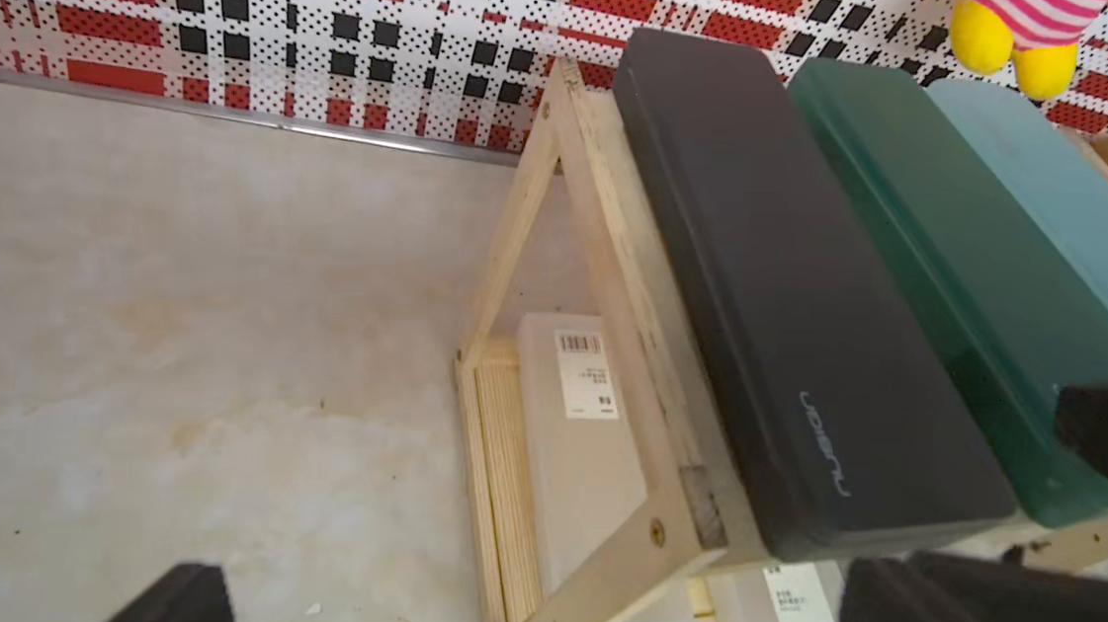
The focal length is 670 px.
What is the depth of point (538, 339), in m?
0.404
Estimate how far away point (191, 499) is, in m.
0.343
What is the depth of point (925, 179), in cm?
28.1
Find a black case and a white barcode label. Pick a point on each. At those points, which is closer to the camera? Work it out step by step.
Black case: at (861, 453), depth ~ 17.8 cm
White barcode label: at (577, 346), depth ~ 41.0 cm
Comparison: 17.8 < 41.0
Closer: black case
